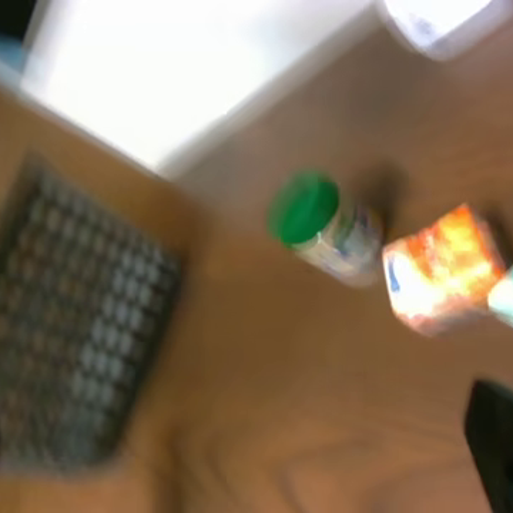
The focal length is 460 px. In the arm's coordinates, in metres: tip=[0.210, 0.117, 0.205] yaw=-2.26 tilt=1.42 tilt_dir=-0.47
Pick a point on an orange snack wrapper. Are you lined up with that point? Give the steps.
Orange snack wrapper: at (443, 265)
Spot straight below the gripper: right of the image
Gap right in the image: about -0.005 m
Gap up in the image: about 0.172 m
Image right, in the arm's axes = (cos(yaw), sin(yaw)) = (cos(-2.26), sin(-2.26)) = (-0.636, -0.772)
Image up, in the arm's axes = (-sin(yaw), cos(yaw)) = (0.772, -0.636)
Move = gap right * image right + gap up * image up = -0.005 * (-0.636, -0.772) + 0.172 * (0.772, -0.636) = (0.136, -0.106) m
Goal = tip + move = (0.210, 0.117) + (0.136, -0.106) = (0.346, 0.011) m
Distance to move = sqrt(0.136^2 + (-0.106)^2) = 0.172 m
Lined up (within 0.02 m)? 0.172 >= 0.02, so no
